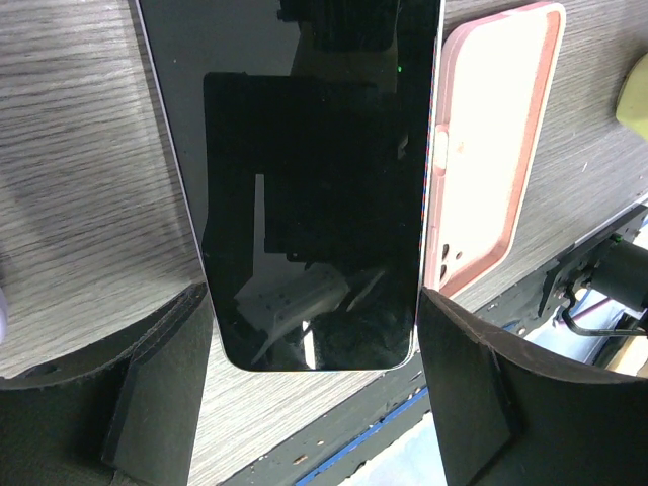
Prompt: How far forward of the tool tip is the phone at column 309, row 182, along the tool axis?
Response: 1.1 centimeters

